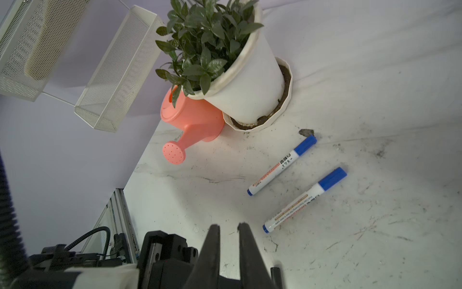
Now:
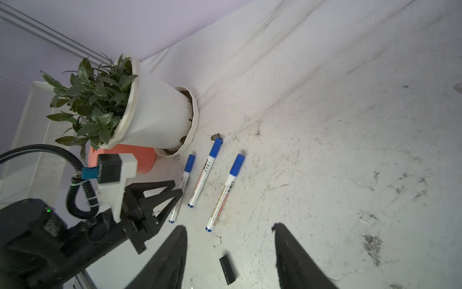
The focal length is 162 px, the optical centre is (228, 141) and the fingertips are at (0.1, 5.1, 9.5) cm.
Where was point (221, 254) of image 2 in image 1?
[272, 263]
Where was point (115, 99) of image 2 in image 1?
[225, 46]
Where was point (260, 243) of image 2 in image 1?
[334, 284]
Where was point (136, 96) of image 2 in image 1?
[251, 50]
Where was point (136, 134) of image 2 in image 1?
[228, 95]
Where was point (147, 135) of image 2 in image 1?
[234, 100]
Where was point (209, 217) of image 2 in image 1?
[271, 218]
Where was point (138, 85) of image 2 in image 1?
[257, 38]
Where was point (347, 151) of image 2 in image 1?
out of view
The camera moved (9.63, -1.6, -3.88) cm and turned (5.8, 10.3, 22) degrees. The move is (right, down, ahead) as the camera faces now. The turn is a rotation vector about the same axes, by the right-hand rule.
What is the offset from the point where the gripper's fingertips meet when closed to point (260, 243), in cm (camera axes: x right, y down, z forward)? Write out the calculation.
In image 1: (334, 284)
Lens distortion: small
Without the rotation = (334, 284) rotated by (-5.8, -10.3, -22) degrees = (348, 250)
Disparity in x = 348 - 260 = 88 px
Pixels from centre = 348 - 228 = 120 px
Depth = (focal length * move right - pixels from centre * move ahead) / disparity = (162 * 9.63 - 120 * (-3.88)) / 88 = (1560.06 - (-465.6)) / 88 = 2025.66 / 88 = 23.0 cm
Right of the camera ≈ 4.6 cm
Down from the camera ≈ 13.5 cm
Offset = (right, down, depth) - fingertips = (4.6, 13.5, 23.0) - (0.1, 5.1, 9.5) = (4.5, 8.4, 13.5) cm
Would the fingertips close on that exact spot? no
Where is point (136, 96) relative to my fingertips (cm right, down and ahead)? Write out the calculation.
In image 1: (251, 50)
Lens distortion: small
Without the rotation = (251, 50) rotated by (-5.8, -10.3, -22) degrees = (191, 73)
Disparity in x = 191 - 136 = 55 px
Pixels from centre = 191 - 228 = -37 px
Depth = (focal length * move right - pixels from centre * move ahead) / disparity = (162 * 9.63 - (-37) * (-3.88)) / 55 = (1560.06 - 143.56) / 55 = 1416.5 / 55 = 25.8 cm
Right of the camera ≈ -14.6 cm
Down from the camera ≈ -6.7 cm
Offset = (right, down, depth) - fingertips = (-14.6, -6.7, 25.8) - (0.1, 5.1, 9.5) = (-14.7, -11.8, 16.3) cm
Would the fingertips close on that exact spot? no
